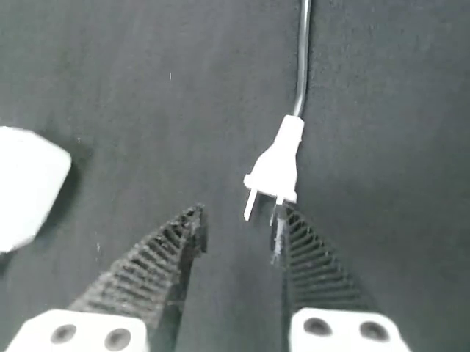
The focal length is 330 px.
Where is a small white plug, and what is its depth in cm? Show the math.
Pixel: (273, 176)
Edge pixels: (254, 166), (296, 170)
Apparent size = √((296 − 254)² + (170 − 166)²) = 42 px
Physical size ≈ 2.0 cm
Depth = focal length × physical size ÷ apparent size = 330 × 2.0 ÷ 42 = 15.7 cm
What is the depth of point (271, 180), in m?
0.16
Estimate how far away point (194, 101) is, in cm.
16.5
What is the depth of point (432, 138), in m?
0.16
